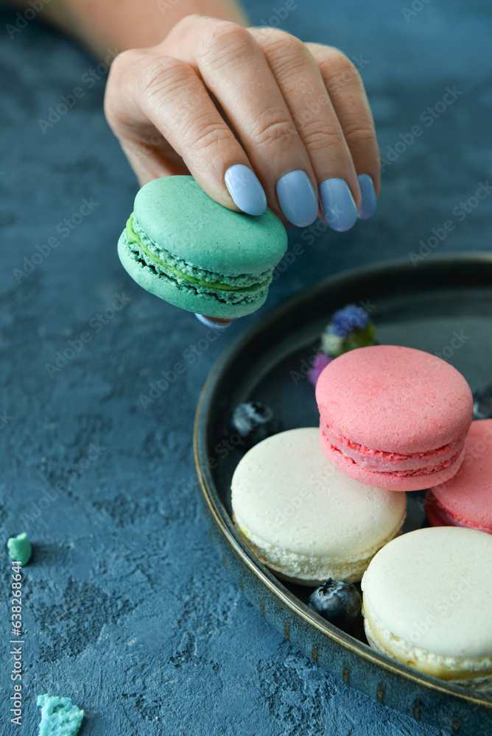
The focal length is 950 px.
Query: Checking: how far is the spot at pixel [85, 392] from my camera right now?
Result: Around 0.342 meters.
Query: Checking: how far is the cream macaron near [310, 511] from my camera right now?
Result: Around 0.268 meters.
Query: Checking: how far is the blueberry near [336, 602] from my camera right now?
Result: Around 0.253 meters.
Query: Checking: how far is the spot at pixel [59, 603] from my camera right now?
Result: Around 0.274 meters.
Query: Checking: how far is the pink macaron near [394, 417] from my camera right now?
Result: Around 0.261 meters.
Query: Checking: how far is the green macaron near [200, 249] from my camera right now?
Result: Around 0.249 meters.
